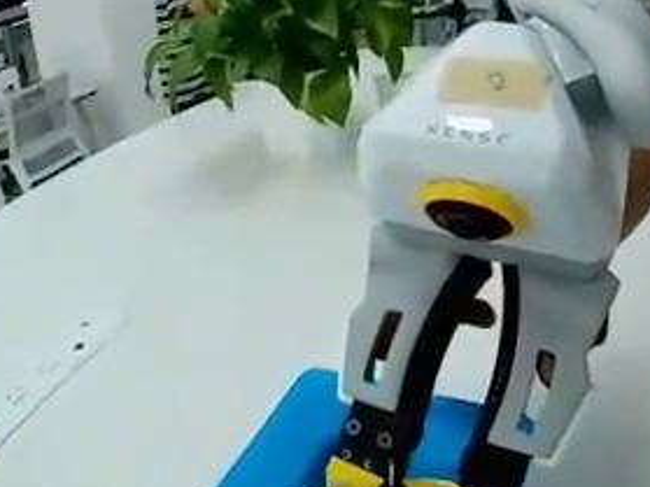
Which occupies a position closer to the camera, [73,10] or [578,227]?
[578,227]

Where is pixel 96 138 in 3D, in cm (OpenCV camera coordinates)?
(-143.2, -65.0, 278.9)

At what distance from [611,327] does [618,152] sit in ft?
0.798

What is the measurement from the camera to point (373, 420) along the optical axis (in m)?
0.160

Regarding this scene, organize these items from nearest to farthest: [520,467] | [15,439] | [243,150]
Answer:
[520,467], [15,439], [243,150]

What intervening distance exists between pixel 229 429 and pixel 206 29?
1.747 feet

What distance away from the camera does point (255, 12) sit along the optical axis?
0.590 metres

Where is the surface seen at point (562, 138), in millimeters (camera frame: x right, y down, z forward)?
(51, -24, 97)

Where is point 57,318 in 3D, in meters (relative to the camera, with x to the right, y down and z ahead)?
(-0.273, 0.071, 0.442)

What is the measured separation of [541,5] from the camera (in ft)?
0.353

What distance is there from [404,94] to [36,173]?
2739 mm

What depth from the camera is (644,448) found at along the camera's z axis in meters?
0.216

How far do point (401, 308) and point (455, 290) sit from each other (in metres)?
0.020

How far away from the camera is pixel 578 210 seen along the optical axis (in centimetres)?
10.7

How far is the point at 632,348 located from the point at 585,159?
10.06 inches

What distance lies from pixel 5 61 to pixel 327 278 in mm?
5301

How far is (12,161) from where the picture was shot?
221.4 centimetres

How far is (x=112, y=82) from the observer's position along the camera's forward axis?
2746mm

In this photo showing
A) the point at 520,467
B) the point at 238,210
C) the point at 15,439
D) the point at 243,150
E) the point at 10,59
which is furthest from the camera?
the point at 10,59

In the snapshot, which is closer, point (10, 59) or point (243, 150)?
point (243, 150)

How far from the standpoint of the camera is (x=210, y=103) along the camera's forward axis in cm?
126.9

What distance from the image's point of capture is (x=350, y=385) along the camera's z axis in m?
0.168

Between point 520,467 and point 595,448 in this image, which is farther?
point 595,448
